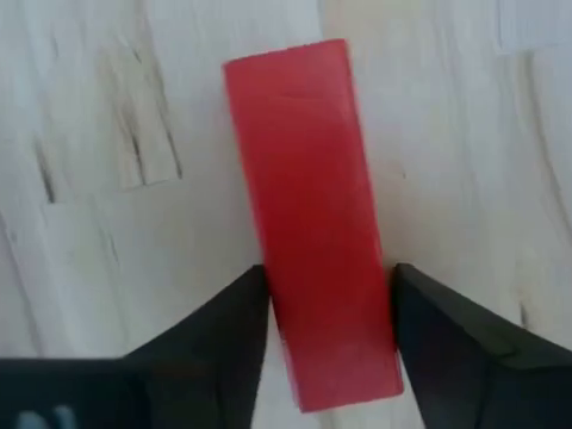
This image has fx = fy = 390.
The photo places the spot at pixel (285,73) at a depth of 86 mm.
distance from the spot at pixel (341,94) to the spot at pixel (181,236) is roughly 56 mm
The red bar located at (311,215) appears at a camera distance of 92 mm.
